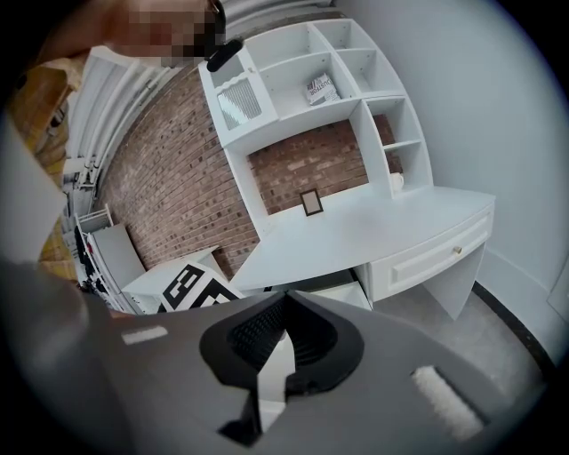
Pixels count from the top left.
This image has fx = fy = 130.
**Question:** The surface at (378, 164): more than 90 centimeters from the lens or not?
**Answer:** No

**Question:** So how far away from us is the surface at (266, 259) in this picture? (Unit: centimeters)
**Answer:** It's about 45.2 centimeters away.

**Question:** Does the surface at (238, 158) lie farther from the camera than the surface at (310, 265)?
**Answer:** Yes

**Question:** Does the surface at (375, 167) appear closer to the camera than the surface at (192, 159) in this picture?
**Answer:** Yes

**Question:** Give me the range from the camera to the surface at (179, 243). (Unit: centimeters)
**Answer:** 114.7 centimeters.

**Question:** What is the distance between the surface at (310, 265) and the surface at (238, 158), measured point to point? (Unit: centimeters)
**Answer:** approx 67.5 centimeters

